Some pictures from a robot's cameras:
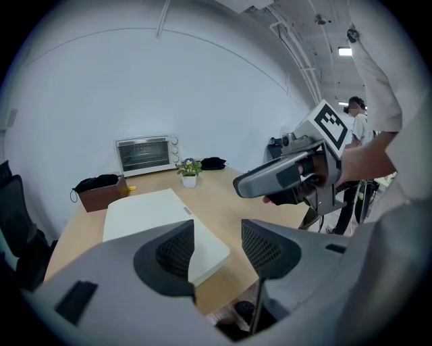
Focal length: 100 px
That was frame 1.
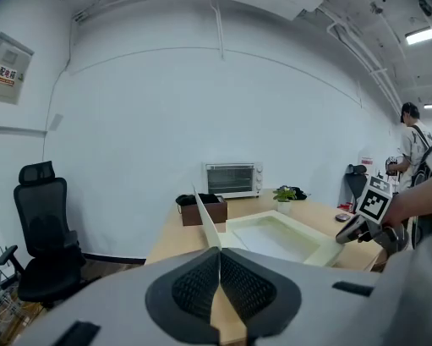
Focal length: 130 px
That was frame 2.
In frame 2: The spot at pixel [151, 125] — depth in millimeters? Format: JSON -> {"estimate_mm": 979}
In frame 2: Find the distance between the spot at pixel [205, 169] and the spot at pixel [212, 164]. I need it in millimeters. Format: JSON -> {"estimate_mm": 49}
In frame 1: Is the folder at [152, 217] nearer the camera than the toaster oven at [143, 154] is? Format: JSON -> {"estimate": true}
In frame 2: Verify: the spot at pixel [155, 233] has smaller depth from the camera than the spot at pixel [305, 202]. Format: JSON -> {"estimate": false}
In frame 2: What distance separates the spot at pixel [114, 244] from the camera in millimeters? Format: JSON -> {"estimate_mm": 990}
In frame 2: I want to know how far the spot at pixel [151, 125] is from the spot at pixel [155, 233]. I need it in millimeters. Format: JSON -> {"estimate_mm": 966}
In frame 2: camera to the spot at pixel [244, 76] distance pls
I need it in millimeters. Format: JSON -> {"estimate_mm": 1060}
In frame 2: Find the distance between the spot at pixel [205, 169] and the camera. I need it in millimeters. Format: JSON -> {"estimate_mm": 799}
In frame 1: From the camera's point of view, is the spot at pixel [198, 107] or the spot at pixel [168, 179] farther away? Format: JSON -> {"estimate": "spot at pixel [198, 107]"}
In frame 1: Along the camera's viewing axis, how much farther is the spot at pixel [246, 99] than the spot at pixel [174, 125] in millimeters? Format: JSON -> {"estimate_mm": 336}
